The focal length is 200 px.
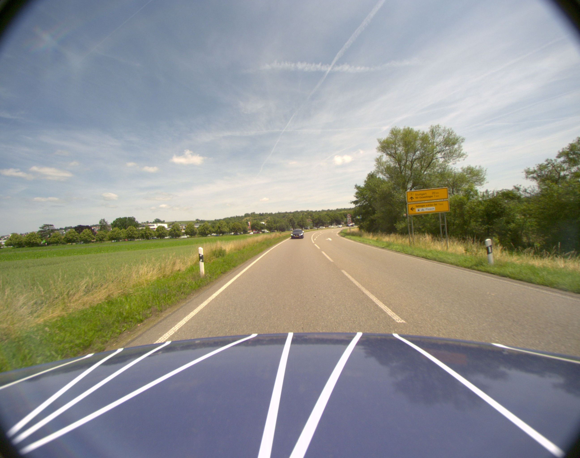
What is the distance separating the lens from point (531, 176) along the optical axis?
1397 cm

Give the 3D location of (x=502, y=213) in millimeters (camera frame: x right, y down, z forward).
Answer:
(16028, -1332, 15474)

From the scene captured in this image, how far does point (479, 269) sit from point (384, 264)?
3013 millimetres

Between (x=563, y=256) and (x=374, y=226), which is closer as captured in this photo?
(x=563, y=256)

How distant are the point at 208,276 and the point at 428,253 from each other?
34.8 feet

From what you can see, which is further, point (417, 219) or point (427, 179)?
point (427, 179)

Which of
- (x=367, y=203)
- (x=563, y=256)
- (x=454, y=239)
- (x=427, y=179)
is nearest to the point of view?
(x=563, y=256)

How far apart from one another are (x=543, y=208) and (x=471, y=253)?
17.6 ft

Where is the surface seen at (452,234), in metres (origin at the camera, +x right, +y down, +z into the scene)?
(14.05, 0.26, 17.70)

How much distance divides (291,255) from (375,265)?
5.22 m

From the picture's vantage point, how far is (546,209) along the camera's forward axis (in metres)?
11.1

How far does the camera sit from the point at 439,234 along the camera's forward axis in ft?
64.8

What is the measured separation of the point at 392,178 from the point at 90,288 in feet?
101

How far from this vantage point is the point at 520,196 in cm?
1539

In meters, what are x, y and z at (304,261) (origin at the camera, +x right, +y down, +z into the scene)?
(0.67, 1.53, 10.27)

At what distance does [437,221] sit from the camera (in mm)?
20788

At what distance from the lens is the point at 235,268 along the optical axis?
8633 millimetres

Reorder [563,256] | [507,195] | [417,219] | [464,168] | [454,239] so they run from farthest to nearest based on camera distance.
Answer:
[464,168] > [417,219] > [454,239] > [507,195] > [563,256]

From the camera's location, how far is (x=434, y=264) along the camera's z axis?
28.0 ft

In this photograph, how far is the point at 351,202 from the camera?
4687cm

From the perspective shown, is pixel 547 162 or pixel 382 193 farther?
pixel 382 193

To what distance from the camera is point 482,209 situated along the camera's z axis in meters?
16.7

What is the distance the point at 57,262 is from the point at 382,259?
22.9 meters
